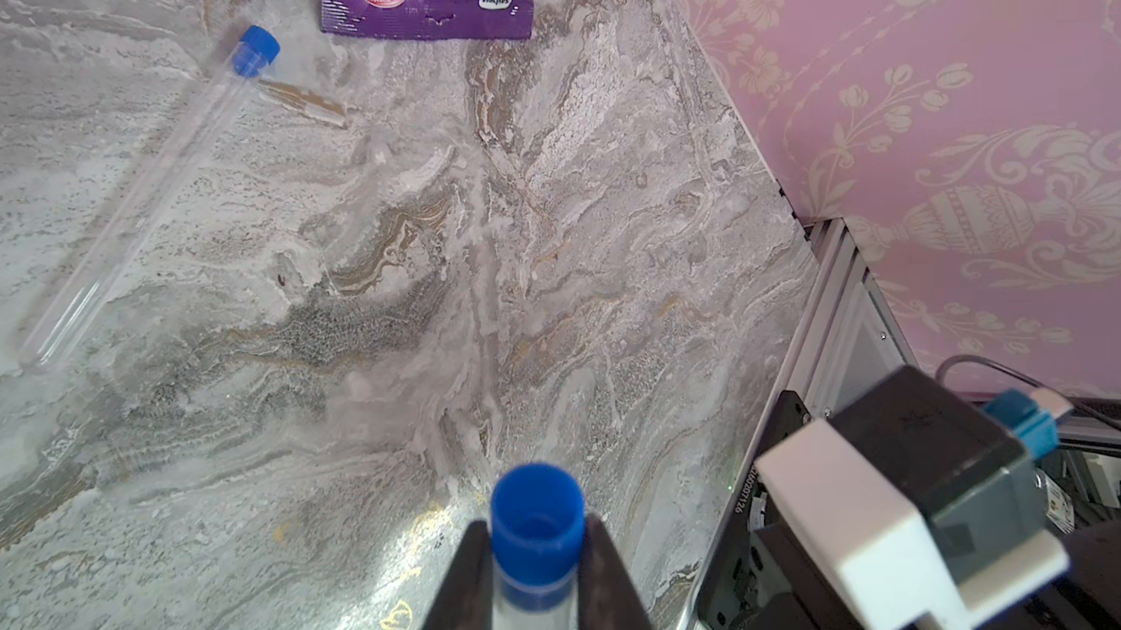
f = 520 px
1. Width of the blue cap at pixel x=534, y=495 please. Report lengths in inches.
0.6 inches.
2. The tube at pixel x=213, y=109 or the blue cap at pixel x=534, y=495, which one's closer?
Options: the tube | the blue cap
the blue cap
